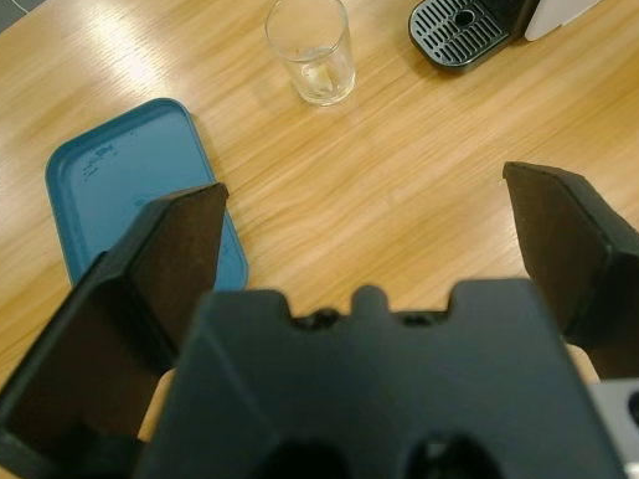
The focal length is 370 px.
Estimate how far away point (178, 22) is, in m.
0.426
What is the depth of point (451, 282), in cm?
33.9
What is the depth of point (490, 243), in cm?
34.3
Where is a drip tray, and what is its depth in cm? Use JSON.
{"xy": [453, 30], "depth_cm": 36.4}
